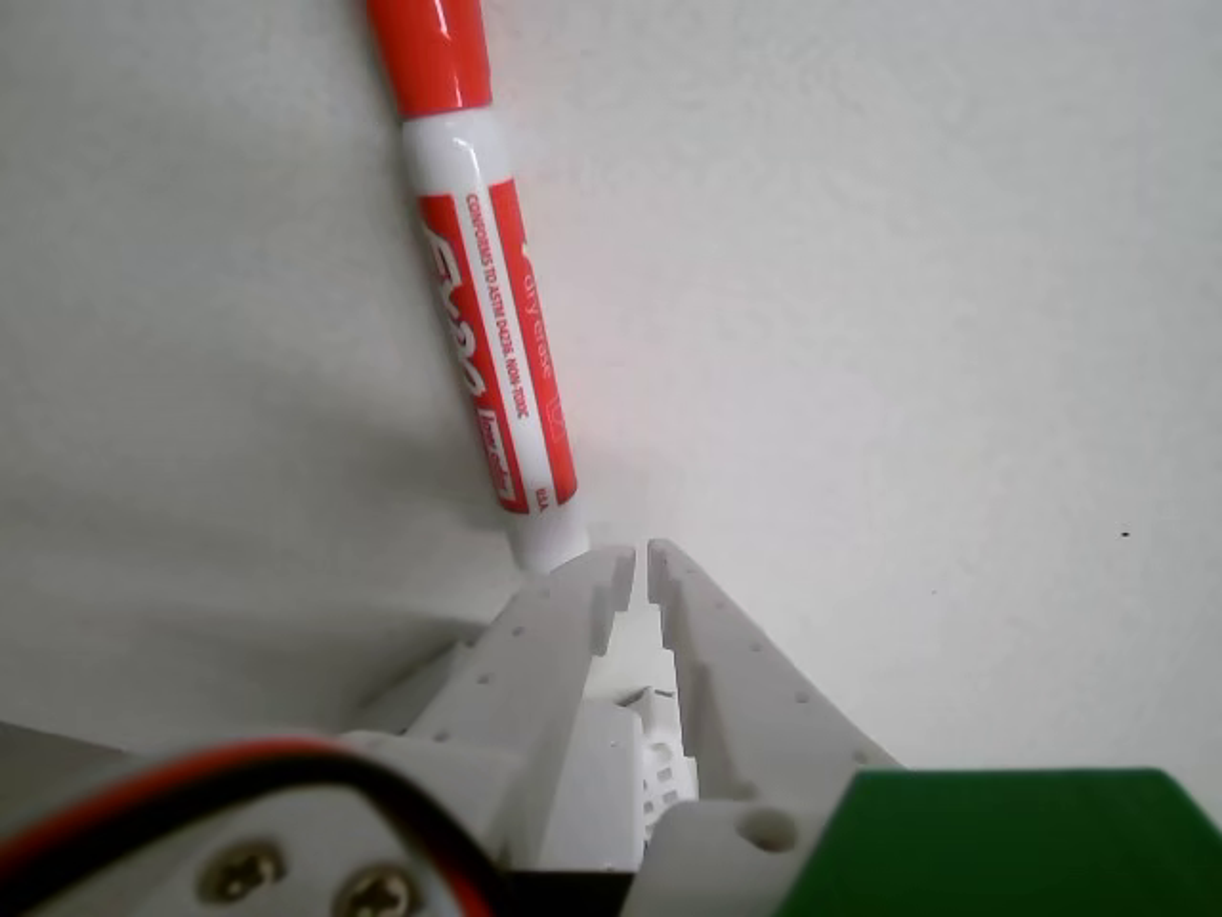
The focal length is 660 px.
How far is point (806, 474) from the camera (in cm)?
15.7
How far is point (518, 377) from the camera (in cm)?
12.8
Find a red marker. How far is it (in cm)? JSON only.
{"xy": [430, 39], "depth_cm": 10.5}
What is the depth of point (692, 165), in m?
0.124
